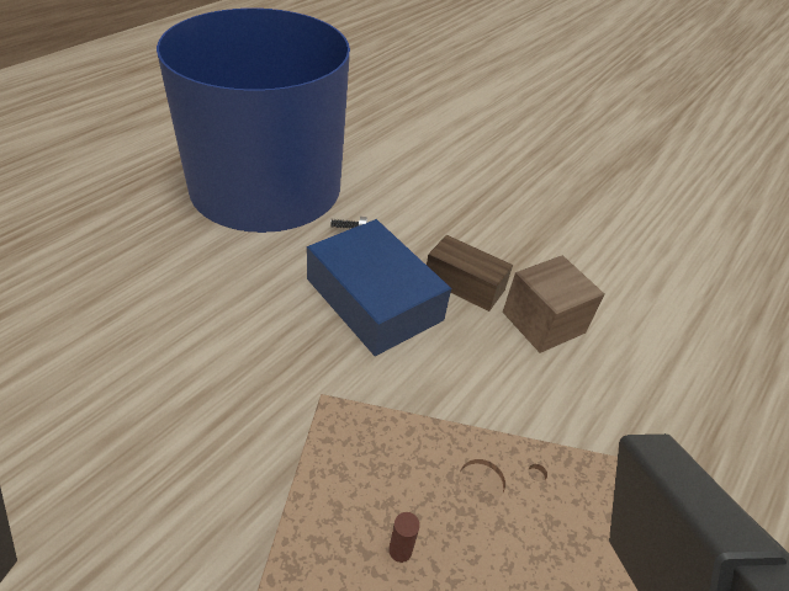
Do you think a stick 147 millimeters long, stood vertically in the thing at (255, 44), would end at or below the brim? Nope.
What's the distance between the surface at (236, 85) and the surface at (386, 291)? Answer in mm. 197
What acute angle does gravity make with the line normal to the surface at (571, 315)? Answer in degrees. 90
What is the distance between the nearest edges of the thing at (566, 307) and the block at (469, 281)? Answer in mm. 6
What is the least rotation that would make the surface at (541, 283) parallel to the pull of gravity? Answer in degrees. 90
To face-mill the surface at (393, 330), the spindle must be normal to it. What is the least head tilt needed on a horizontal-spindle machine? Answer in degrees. 0
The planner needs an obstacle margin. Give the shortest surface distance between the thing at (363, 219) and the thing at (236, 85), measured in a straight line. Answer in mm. 12
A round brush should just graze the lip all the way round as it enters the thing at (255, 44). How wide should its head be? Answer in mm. 104
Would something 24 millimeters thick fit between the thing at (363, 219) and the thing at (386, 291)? Nope.
